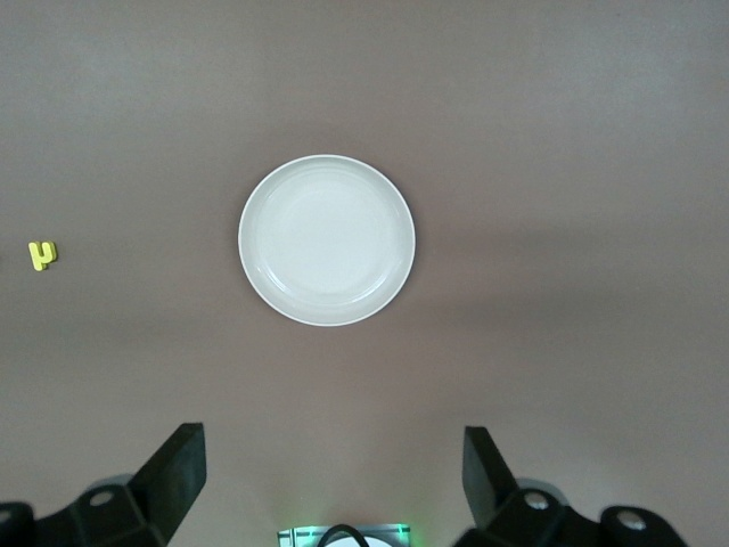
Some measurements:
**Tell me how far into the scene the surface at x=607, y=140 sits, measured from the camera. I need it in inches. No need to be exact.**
Around 20 inches.

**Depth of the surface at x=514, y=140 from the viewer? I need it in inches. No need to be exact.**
I'd estimate 19 inches.

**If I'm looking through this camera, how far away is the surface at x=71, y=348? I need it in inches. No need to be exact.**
Roughly 22 inches.

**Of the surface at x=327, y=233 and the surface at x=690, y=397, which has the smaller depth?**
The closer one is the surface at x=327, y=233.

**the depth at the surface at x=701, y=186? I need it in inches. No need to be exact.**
20 inches from the camera.

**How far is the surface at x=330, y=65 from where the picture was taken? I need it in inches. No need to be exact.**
Roughly 18 inches from the viewpoint.

